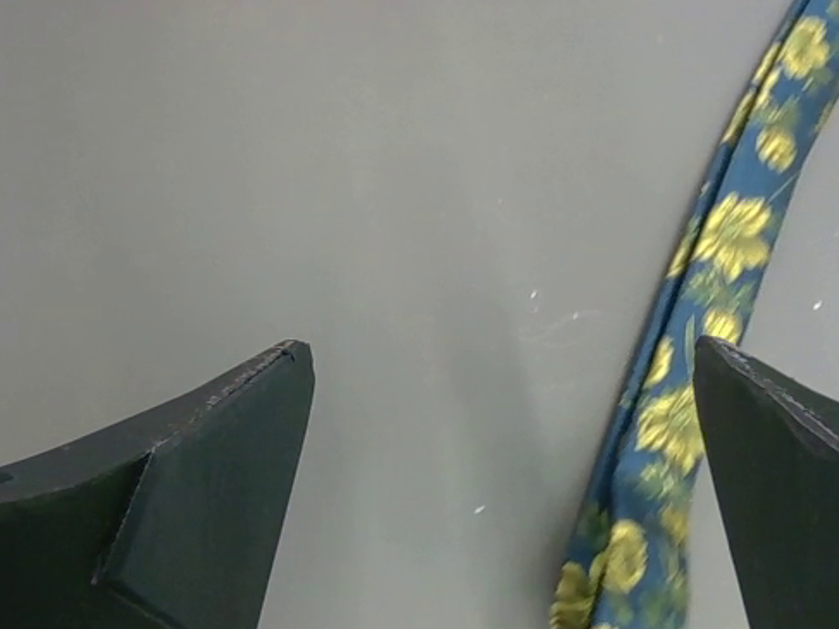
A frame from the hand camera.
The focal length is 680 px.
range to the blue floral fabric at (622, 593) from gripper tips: 0.14 meters
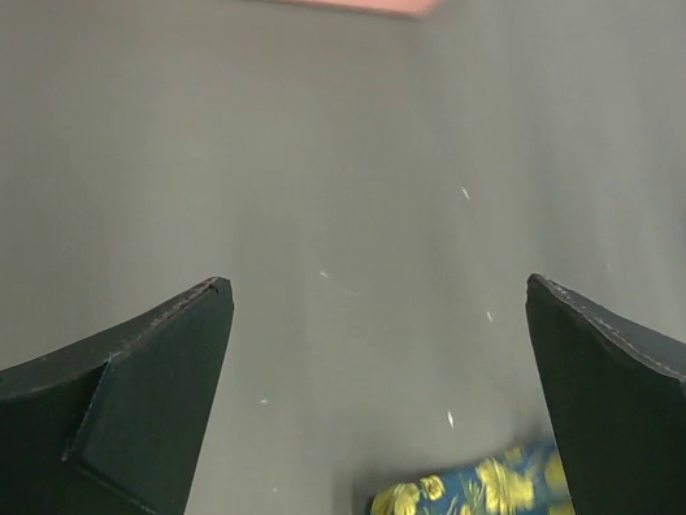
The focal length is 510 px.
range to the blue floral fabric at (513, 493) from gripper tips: 0.31 meters
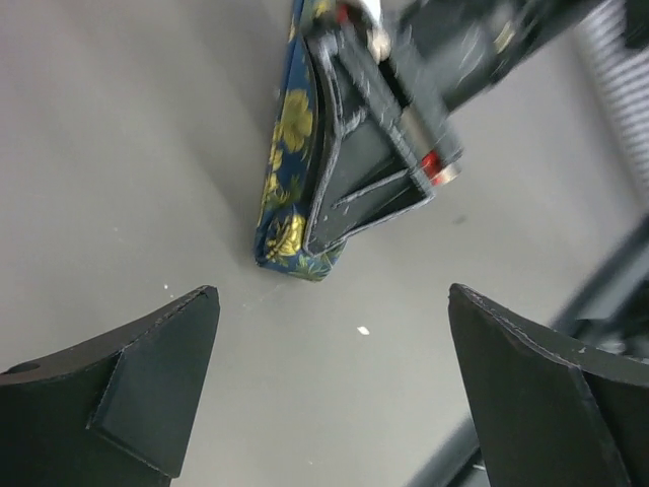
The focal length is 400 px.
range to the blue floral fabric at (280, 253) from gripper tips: 0.09 meters
